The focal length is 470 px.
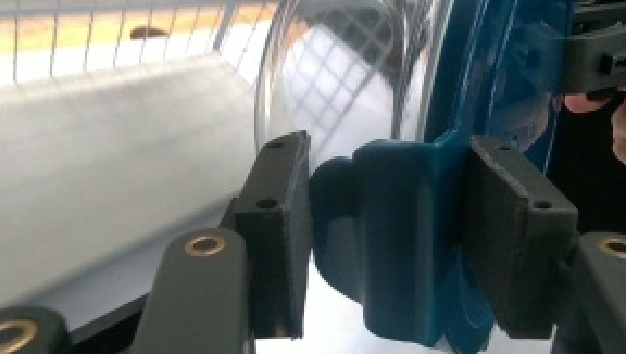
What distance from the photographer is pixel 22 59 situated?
1.212 ft

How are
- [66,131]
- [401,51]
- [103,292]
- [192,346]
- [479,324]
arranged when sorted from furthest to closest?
[66,131] > [103,292] > [479,324] > [401,51] > [192,346]

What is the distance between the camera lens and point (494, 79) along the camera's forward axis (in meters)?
0.12

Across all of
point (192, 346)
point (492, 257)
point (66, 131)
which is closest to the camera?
point (192, 346)

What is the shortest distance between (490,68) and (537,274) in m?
0.06

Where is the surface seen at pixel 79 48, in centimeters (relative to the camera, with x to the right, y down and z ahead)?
(-19.0, -10.5, 40.4)

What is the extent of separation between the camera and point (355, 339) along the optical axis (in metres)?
0.35

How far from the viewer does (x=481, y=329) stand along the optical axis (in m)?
0.15

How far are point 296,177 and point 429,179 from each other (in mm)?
28

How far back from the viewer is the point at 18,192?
0.30 metres

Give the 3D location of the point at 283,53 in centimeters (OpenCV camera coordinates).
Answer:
(-1.0, -4.2, 16.3)

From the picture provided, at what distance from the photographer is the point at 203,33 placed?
1.639ft

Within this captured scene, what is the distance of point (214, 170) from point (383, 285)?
11.20 inches

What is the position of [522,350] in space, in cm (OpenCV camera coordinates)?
(19.8, 16.4, 42.5)

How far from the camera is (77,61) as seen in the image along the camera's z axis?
395mm

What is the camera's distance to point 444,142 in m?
0.10

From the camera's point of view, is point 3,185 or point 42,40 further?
point 42,40

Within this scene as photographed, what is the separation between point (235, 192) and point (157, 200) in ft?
0.20

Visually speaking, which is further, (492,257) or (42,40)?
(42,40)

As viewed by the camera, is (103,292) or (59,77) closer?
(103,292)

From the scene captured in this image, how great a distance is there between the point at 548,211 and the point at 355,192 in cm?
4.6

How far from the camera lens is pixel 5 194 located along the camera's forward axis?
299mm

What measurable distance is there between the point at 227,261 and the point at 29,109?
13.07 inches
